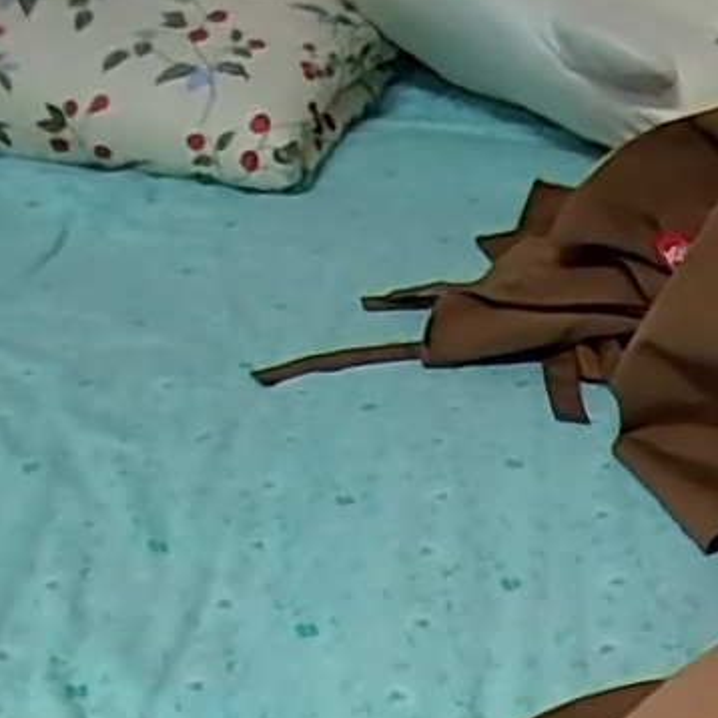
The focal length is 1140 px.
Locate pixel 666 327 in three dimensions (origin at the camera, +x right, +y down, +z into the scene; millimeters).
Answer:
(191, -19, 697)

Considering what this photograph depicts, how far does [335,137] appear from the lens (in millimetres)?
1349

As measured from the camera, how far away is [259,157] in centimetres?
124.1

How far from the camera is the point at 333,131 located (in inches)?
52.75

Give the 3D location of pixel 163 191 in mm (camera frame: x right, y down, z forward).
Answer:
(-214, -183, 1262)

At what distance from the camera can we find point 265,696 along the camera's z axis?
1.864 feet

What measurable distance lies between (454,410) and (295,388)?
0.122 meters

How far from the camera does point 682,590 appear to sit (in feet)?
2.070

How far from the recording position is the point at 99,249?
1.145m

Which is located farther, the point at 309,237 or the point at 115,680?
the point at 309,237

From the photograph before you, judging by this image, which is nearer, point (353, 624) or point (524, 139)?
point (353, 624)

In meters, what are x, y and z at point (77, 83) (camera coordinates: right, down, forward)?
(-0.329, -0.322, 1.356)

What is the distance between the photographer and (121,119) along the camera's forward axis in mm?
1288

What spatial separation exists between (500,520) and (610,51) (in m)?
0.594

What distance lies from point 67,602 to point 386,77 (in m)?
1.025

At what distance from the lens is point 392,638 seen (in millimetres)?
596

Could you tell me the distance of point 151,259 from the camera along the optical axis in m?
1.097

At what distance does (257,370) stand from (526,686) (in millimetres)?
380

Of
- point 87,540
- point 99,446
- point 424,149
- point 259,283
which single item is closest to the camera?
point 87,540

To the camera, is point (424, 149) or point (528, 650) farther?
point (424, 149)

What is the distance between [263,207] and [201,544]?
0.604 metres

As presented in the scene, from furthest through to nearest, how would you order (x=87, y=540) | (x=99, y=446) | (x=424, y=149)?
(x=424, y=149)
(x=99, y=446)
(x=87, y=540)

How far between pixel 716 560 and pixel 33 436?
0.460m
